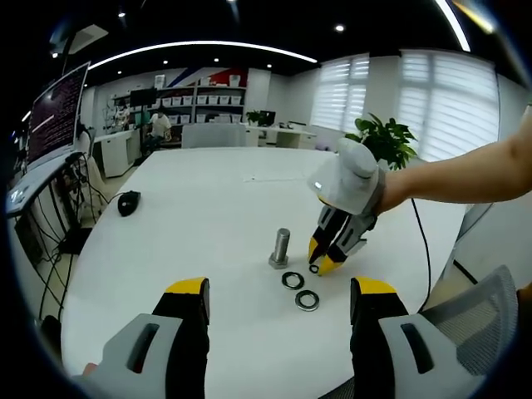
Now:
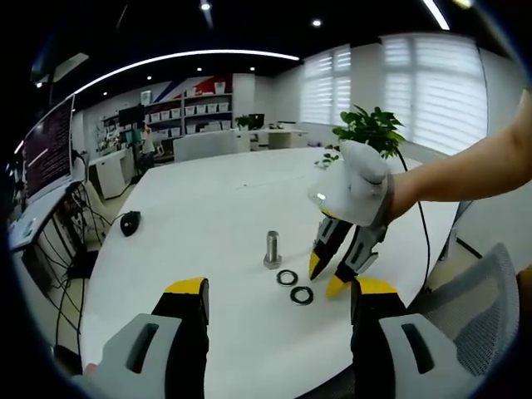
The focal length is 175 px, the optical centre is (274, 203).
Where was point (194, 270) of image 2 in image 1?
[193, 262]
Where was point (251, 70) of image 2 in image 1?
[268, 67]
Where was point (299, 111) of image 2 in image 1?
[311, 114]
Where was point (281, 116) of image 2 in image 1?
[292, 117]
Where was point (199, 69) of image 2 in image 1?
[215, 59]
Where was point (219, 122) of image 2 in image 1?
[230, 115]
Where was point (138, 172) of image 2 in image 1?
[143, 154]
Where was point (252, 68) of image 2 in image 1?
[269, 65]
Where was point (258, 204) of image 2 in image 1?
[266, 200]
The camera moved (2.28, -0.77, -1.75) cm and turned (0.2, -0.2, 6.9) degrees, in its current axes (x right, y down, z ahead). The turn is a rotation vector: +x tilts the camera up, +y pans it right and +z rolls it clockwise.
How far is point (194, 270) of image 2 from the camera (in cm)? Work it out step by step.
In image 1: (193, 262)
Lens distortion: too large to triangulate
Estimated depth ~ 27.1 cm
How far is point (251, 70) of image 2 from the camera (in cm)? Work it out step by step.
In image 1: (268, 67)
Lens distortion: too large to triangulate
Estimated depth ~ 454.9 cm
